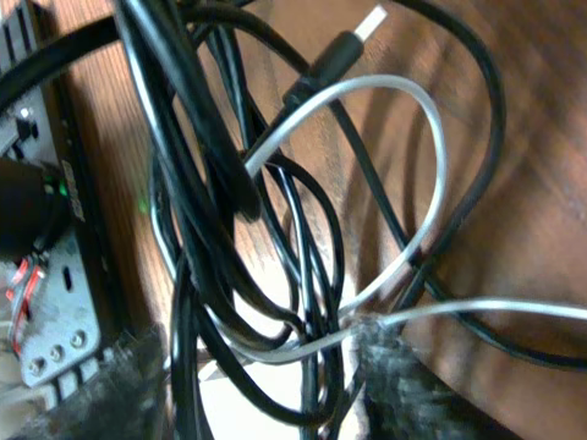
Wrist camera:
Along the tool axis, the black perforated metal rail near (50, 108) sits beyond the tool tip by 207 mm.
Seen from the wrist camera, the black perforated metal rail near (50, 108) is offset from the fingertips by 141 mm to the left.
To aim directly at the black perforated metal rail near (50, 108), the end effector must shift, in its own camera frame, up.
